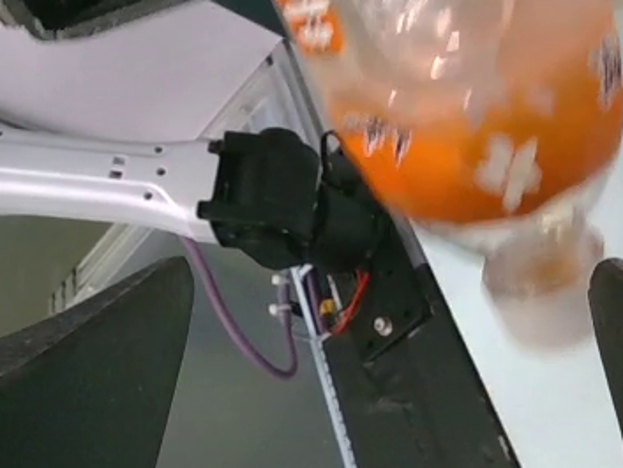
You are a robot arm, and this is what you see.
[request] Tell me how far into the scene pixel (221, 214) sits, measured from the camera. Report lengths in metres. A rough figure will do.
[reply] Estimated at 0.47 m.
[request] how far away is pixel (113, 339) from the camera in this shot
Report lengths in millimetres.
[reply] Approximately 115 mm.
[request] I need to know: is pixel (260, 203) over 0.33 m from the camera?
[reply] Yes
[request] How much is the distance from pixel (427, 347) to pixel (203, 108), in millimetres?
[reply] My estimate is 464 mm.
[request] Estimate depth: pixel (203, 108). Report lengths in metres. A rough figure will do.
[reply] About 0.84 m.
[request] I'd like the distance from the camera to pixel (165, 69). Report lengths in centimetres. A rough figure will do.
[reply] That's 78 cm.
